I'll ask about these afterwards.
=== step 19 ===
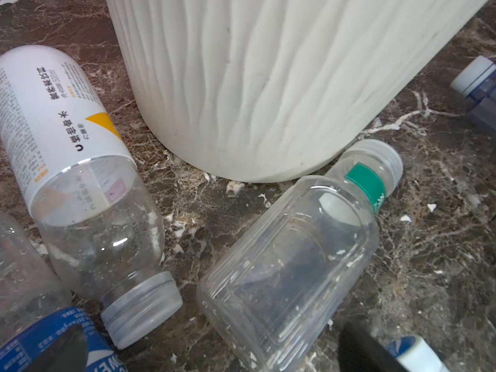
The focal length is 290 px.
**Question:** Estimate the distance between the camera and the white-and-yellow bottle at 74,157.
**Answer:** 14 centimetres

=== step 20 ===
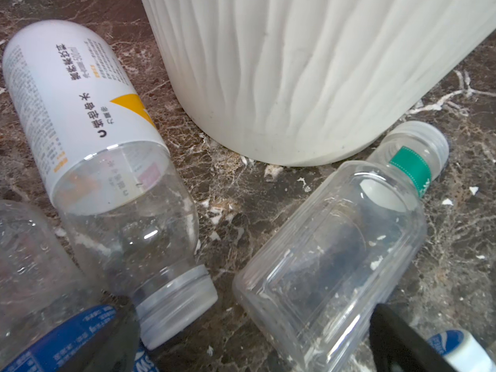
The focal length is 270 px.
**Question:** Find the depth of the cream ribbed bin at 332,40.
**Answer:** 10 centimetres

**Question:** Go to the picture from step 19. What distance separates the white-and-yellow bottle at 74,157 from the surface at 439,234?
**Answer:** 27 centimetres

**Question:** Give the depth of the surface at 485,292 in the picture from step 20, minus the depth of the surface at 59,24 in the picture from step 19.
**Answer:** -9 centimetres

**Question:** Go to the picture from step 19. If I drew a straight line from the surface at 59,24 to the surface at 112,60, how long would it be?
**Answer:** 8 centimetres

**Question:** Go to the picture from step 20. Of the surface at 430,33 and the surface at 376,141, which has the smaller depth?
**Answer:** the surface at 430,33

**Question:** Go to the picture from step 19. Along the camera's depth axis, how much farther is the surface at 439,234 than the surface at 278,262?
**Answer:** 10 centimetres

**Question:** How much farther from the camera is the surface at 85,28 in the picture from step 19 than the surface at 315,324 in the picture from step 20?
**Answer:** 16 centimetres

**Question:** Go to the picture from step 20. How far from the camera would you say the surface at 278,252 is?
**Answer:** 13 centimetres

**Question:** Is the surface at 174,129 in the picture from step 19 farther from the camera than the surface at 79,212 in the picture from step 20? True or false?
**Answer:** true

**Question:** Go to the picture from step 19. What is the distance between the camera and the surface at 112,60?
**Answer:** 27 centimetres

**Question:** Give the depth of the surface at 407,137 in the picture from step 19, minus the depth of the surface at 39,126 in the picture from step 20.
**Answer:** 15 centimetres

